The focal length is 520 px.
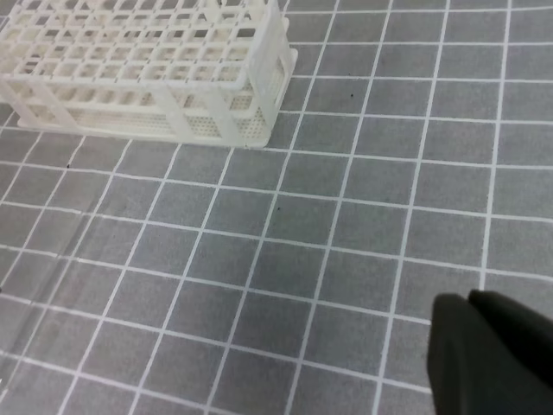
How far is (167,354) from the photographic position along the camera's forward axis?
335 mm

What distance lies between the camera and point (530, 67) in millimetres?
382

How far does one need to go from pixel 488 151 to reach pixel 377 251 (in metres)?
0.103

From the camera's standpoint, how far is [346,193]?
1.198 ft

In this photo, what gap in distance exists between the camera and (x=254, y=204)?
379 millimetres

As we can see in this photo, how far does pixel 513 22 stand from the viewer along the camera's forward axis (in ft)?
1.341

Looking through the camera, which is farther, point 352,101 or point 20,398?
point 352,101

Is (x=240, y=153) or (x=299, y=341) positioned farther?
(x=240, y=153)

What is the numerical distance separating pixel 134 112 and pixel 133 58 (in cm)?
4.1

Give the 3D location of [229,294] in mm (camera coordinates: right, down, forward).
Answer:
(-25, 48, 347)

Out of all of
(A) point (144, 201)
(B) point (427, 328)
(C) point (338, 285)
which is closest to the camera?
(B) point (427, 328)

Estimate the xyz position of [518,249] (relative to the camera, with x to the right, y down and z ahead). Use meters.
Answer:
(0.150, 0.016, 0.316)

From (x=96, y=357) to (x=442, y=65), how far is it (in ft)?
1.072

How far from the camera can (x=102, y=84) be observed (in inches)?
15.35

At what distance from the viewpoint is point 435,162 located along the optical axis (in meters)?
0.360

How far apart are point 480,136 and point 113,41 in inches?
11.31

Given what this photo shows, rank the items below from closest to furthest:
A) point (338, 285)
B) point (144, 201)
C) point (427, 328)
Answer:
point (427, 328) < point (338, 285) < point (144, 201)

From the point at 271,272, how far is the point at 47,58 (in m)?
0.257

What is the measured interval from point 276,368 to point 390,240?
10.9cm

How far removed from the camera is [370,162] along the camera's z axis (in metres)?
0.374

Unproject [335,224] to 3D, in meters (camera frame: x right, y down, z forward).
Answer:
(0.046, 0.002, 0.355)

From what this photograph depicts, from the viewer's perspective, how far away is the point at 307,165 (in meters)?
0.386

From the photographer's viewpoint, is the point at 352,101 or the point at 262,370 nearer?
the point at 262,370
